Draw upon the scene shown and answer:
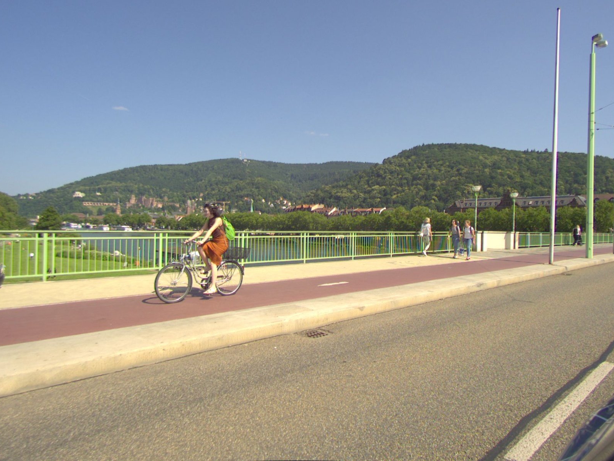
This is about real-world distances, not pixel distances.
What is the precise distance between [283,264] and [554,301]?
287 inches

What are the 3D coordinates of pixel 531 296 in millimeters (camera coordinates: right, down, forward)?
(5079, 1428, 8763)

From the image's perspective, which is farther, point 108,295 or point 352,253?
point 352,253

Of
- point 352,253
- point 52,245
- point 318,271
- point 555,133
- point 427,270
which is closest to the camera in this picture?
point 52,245

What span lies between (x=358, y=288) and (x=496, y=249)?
17891mm

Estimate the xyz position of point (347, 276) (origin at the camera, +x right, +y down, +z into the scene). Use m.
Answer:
(1.05, 1.15, 9.99)

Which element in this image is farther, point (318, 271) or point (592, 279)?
point (592, 279)

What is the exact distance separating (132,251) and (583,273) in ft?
48.4

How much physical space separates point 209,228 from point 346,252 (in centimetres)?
797

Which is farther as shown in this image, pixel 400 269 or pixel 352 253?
pixel 352 253

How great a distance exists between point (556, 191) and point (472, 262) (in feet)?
15.4

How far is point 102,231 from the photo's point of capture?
8622 mm

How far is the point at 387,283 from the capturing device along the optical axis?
29.3 feet

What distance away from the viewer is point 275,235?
1192cm

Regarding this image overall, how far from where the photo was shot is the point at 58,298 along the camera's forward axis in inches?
251

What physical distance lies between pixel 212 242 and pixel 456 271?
809 centimetres

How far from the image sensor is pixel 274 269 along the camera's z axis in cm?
1089

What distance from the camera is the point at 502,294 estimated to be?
9.07 metres

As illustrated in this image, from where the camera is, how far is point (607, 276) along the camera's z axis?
12882mm

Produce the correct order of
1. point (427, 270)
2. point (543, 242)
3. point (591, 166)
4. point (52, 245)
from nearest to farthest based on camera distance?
1. point (52, 245)
2. point (427, 270)
3. point (591, 166)
4. point (543, 242)

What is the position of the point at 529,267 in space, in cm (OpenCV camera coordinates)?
(765, 124, 1330)

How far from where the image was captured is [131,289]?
7.35 m

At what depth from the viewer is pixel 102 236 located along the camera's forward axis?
8606 mm
